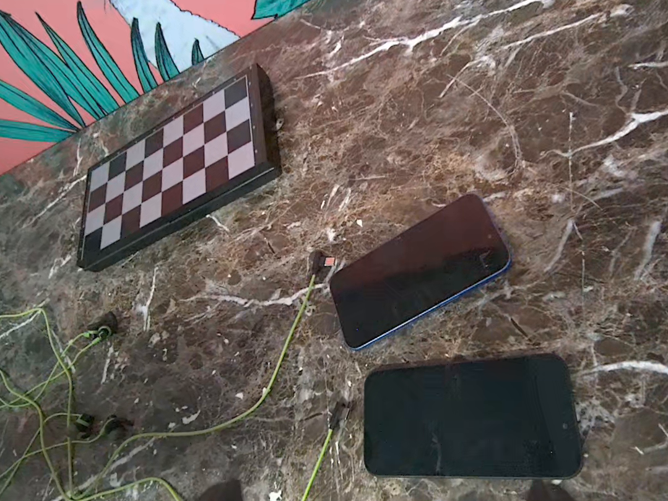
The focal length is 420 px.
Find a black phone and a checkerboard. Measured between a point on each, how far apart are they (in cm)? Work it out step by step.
Black phone: pixel (477, 418), depth ≈ 28.2 cm
Checkerboard: pixel (205, 157), depth ≈ 46.5 cm
Difference in the image plane ≈ 33.5 cm
Depth difference = 46.5 − 28.2 = 18.3 cm
Straight-line distance = √(difference in the image plane² + depth difference²) = √(33.5² + 18.3²) = 38.2 cm
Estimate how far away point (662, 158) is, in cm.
29.7
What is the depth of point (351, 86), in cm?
45.1
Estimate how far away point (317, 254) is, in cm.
38.5
